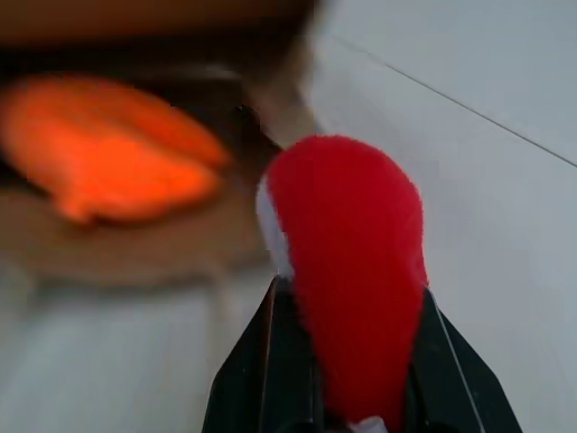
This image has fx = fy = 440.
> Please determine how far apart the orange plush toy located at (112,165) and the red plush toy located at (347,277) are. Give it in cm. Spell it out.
thirteen centimetres
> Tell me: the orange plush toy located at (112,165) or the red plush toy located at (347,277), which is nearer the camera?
the red plush toy
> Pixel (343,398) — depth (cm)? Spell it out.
six centimetres
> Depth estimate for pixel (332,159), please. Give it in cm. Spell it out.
eight centimetres
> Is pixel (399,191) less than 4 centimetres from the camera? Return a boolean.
false
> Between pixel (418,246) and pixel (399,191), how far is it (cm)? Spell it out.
one centimetre
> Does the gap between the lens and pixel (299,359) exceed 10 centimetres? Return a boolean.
false
